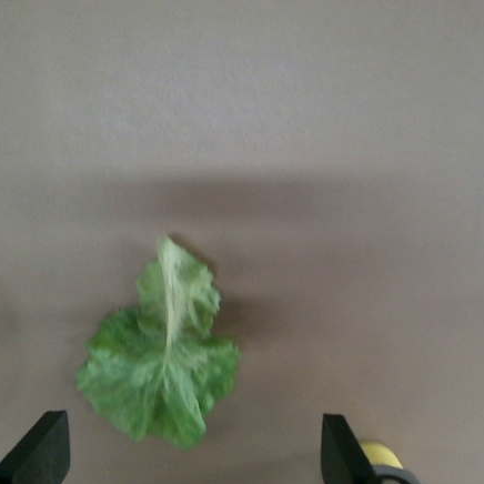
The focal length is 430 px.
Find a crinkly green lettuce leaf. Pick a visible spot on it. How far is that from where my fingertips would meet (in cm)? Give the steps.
Where the fingertips would meet: at (199, 424), depth ≈ 16.4 cm
Crinkly green lettuce leaf: at (157, 371), depth ≈ 32.6 cm
Ahead = object depth - fingertip depth = 32.6 - 16.4 = 16.2 cm
Right of the fingertips ≈ -4.3 cm
Down from the fingertips ≈ 1.8 cm
Straight-line distance = √(ahead² + right² + down²) = √(16.2² + (-4.3)² + 1.8²) = 16.9 cm
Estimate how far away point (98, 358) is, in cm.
32.2
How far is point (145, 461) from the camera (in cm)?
36.8
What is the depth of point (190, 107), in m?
0.29
